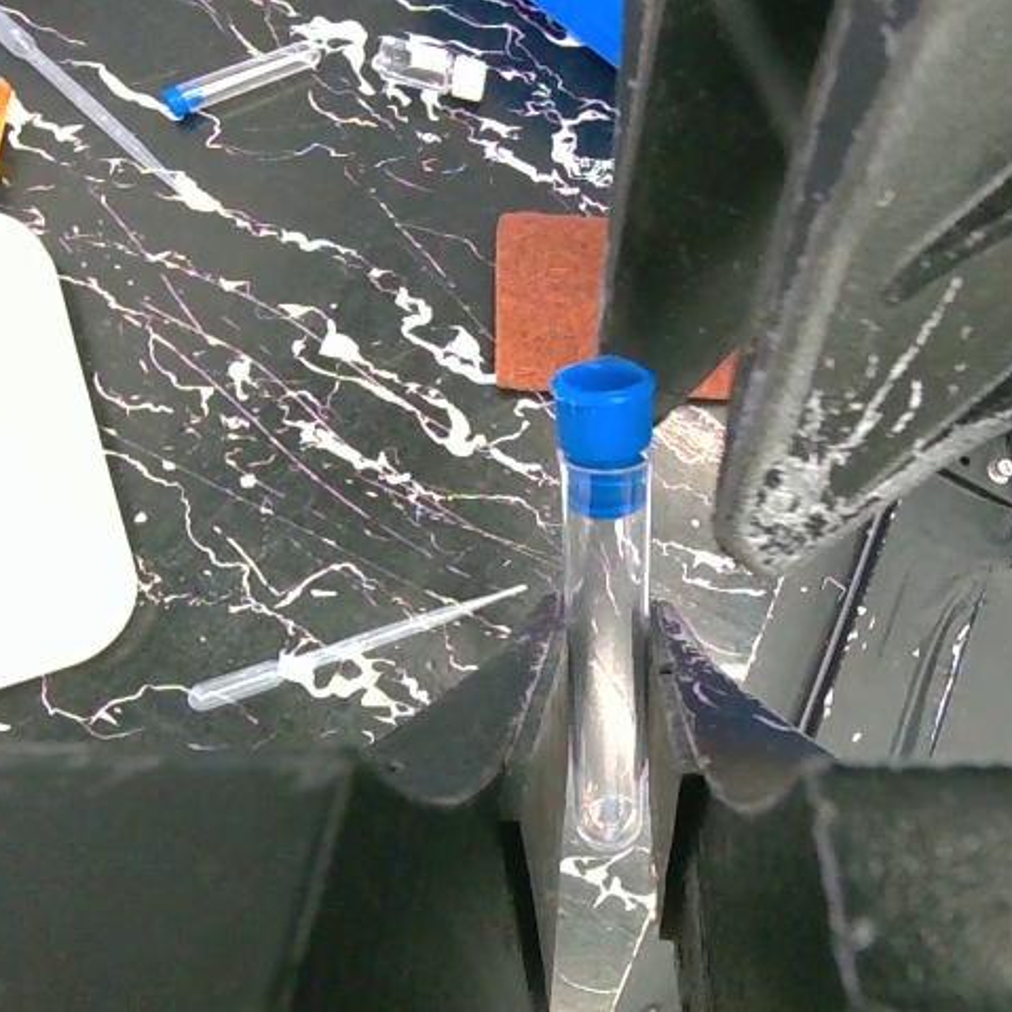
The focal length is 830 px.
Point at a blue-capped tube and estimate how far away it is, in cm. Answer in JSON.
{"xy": [603, 398], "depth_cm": 10.1}
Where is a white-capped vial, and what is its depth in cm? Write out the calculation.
Location: (419, 62)
Edges: (379, 52), (485, 79)
Apparent size = sqrt((485 - 379)**2 + (79 - 52)**2) = 109 px
Real size ~ 5.8 cm
Depth = focal length * real size / apparent size = 830 * 5.8 / 109 = 44.2 cm
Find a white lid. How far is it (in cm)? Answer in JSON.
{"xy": [472, 72], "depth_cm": 45.0}
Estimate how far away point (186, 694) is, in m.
0.359
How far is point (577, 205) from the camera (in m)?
0.458
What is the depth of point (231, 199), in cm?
42.0
